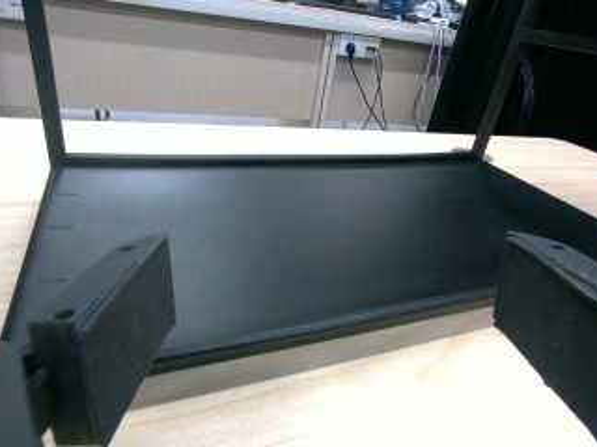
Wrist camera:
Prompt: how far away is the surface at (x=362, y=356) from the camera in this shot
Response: It's 10.8 centimetres away.

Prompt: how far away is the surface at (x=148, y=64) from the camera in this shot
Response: About 80.6 centimetres from the camera.

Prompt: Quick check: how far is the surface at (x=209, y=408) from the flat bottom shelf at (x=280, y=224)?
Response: That's roughly 7.7 centimetres.

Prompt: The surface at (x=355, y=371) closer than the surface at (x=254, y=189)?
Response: Yes

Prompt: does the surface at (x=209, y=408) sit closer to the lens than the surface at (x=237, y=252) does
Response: Yes

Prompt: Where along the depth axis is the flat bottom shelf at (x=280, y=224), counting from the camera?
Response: The camera is 15.4 centimetres from the flat bottom shelf at (x=280, y=224).

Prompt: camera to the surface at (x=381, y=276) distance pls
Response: It's about 13.5 centimetres away.

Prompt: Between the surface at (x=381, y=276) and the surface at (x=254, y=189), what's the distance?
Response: Approximately 6.9 centimetres.

